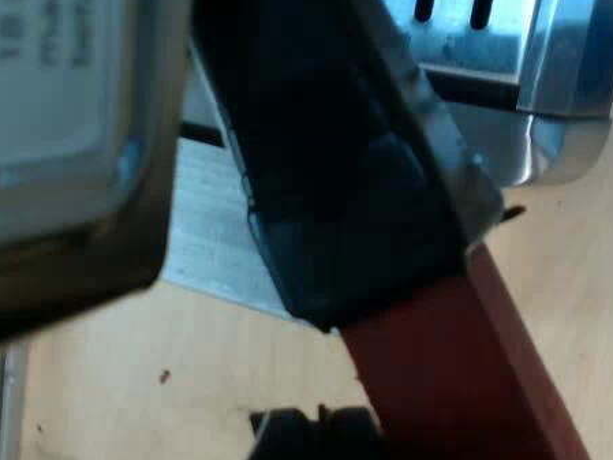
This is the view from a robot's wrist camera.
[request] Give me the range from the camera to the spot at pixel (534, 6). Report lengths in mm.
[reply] Somewhere near 211 millimeters.
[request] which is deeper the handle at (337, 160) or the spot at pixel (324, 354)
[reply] The spot at pixel (324, 354) is further.
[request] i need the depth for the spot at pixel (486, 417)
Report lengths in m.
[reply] The depth is 0.092 meters.
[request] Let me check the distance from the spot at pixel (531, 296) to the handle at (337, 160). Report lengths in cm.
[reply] Around 20.2 centimeters, point to point.
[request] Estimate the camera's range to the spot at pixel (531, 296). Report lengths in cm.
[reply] 27.7 centimeters or so.
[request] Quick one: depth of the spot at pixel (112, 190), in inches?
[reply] That's 2.7 inches.
